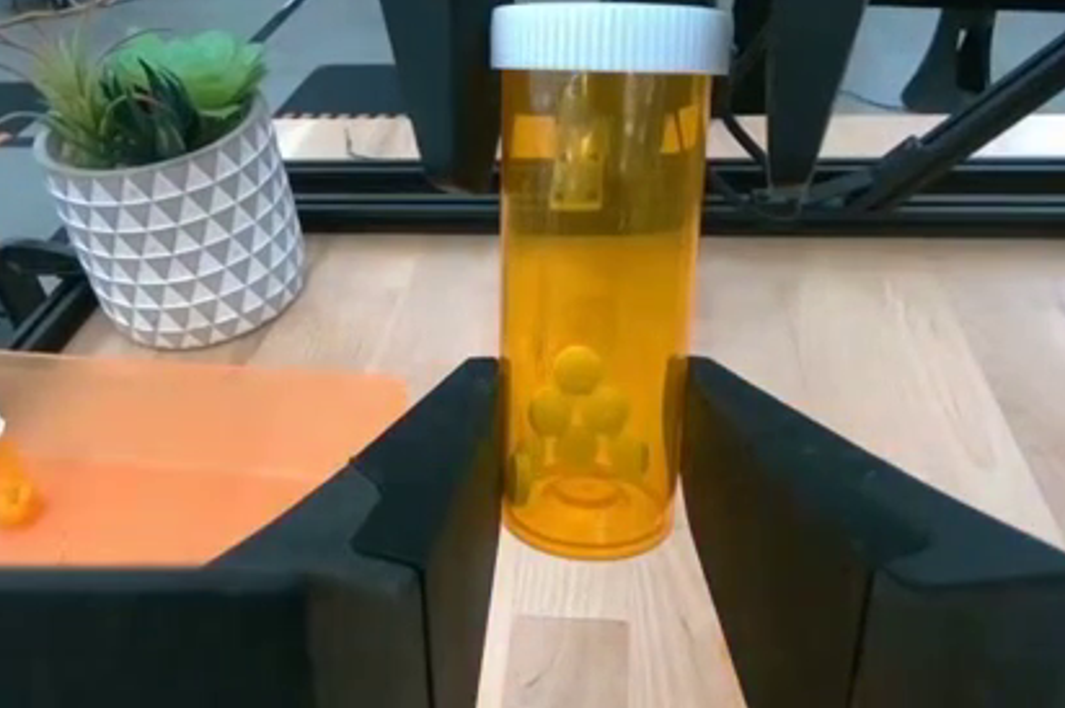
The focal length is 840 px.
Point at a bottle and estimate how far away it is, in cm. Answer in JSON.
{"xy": [608, 65], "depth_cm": 8.4}
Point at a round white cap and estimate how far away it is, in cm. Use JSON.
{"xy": [551, 37], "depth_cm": 8.5}
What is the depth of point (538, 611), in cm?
34.9
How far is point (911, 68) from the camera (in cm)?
252.5
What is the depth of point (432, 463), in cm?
7.5
